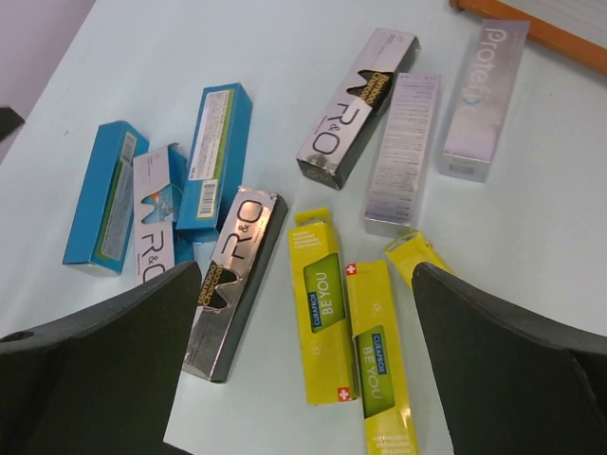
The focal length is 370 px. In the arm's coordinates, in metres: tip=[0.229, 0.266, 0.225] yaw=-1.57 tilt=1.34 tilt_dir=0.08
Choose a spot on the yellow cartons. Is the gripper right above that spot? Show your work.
Yellow cartons: pixel (321, 303)
Where the gripper would land: (374, 337)
Gap right in the image ~ -0.045 m
Gap up in the image ~ 0.032 m
Image right, in the arm's axes = (cos(yaw), sin(yaw)) = (cos(-1.57), sin(-1.57)) = (0.001, -1.000)
Image up, in the arm's axes = (-sin(yaw), cos(yaw)) = (1.000, 0.001)
Move = gap right * image right + gap up * image up = -0.045 * (0.001, -1.000) + 0.032 * (1.000, 0.001) = (0.032, 0.045) m
Goal = tip + move = (0.229, 0.266) + (0.032, 0.045) = (0.261, 0.311) m
Distance to move = sqrt(0.032**2 + 0.045**2) = 0.055 m
Lined up (within 0.02 m)? 0.055 >= 0.02, so no
